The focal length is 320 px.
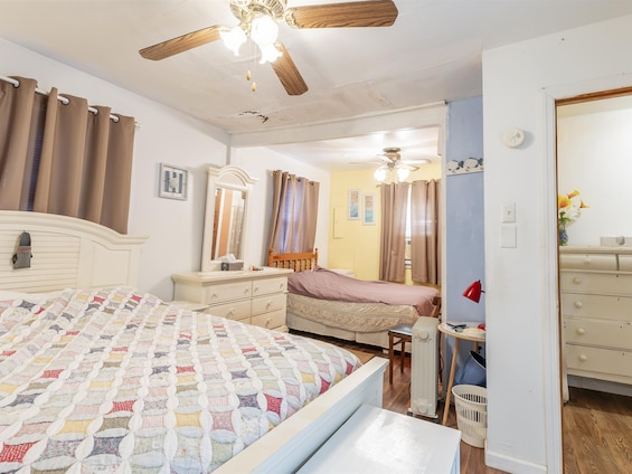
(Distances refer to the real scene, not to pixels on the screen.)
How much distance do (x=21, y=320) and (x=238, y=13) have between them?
6.14 ft

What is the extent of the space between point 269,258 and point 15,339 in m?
2.97

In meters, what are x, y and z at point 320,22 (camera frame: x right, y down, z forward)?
(0.02, -0.92, 1.36)

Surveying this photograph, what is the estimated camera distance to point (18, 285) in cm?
196

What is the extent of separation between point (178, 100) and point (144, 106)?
0.98 ft

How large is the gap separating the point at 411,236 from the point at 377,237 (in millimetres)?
616

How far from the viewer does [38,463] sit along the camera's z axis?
2.30 ft

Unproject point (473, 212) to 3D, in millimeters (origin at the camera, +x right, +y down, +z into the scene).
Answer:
(1216, -186, 2449)

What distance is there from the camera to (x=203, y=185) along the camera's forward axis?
3.33m

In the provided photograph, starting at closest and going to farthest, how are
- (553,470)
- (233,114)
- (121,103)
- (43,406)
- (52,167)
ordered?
(43,406) < (553,470) < (52,167) < (121,103) < (233,114)

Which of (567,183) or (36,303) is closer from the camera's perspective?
(36,303)

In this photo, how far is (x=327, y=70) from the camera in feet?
7.26

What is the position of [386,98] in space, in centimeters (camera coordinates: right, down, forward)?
(58, -114, 261)

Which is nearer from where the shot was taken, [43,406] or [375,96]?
[43,406]

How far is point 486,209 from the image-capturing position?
1.93 meters

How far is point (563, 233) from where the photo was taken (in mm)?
2762

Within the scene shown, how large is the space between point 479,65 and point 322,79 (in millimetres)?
1055

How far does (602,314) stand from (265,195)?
12.1ft

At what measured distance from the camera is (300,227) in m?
4.92

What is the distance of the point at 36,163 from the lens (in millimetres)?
2121

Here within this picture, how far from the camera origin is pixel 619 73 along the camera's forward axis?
1.63m

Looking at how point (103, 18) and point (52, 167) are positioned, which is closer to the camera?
point (103, 18)

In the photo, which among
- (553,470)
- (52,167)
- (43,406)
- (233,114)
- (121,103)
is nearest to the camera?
(43,406)
